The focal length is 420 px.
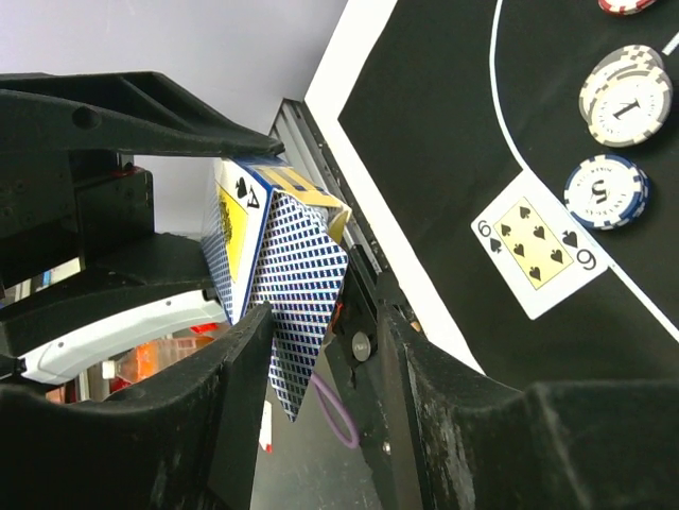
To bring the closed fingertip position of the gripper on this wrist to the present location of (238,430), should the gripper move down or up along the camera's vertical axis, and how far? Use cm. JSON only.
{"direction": "down", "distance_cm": 2.0}

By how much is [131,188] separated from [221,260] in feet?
0.220

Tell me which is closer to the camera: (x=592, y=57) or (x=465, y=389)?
(x=465, y=389)

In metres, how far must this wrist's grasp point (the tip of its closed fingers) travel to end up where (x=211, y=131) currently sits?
0.087

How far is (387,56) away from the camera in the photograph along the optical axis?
421 mm

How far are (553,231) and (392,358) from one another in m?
0.216

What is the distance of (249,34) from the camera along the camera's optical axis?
20.48 inches

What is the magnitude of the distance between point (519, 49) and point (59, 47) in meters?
0.480

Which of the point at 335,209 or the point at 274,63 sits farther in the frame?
the point at 274,63

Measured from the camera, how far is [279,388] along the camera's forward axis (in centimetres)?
14.7

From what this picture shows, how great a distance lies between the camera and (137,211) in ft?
0.717

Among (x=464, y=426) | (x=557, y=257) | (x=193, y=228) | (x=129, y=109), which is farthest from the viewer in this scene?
(x=193, y=228)

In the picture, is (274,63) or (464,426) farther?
(274,63)

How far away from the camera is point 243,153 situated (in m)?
0.166

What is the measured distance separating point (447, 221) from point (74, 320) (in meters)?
0.274

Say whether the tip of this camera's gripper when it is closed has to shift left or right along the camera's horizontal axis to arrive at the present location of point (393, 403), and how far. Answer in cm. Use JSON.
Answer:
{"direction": "right", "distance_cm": 1.9}

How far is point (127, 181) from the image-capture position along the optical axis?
0.206 meters

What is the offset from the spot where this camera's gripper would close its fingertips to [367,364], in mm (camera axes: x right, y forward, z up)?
(32, 286, -93)

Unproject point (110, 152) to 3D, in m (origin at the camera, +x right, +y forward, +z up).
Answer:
(-0.111, 0.197, 0.050)

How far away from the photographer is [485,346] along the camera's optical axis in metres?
0.318

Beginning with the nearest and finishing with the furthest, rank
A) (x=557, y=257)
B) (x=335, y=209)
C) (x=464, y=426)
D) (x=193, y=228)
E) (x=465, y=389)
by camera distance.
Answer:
(x=464, y=426) → (x=465, y=389) → (x=335, y=209) → (x=557, y=257) → (x=193, y=228)

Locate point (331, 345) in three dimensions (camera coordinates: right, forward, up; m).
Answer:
(-0.013, 0.492, -0.104)

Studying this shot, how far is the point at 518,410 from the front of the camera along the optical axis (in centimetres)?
4.0

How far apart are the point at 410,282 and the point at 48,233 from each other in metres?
0.284

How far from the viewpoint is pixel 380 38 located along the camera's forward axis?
43.1cm

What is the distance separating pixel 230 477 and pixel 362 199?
15.05 inches

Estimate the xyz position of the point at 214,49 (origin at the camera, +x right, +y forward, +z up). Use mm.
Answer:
(-160, 520, 261)
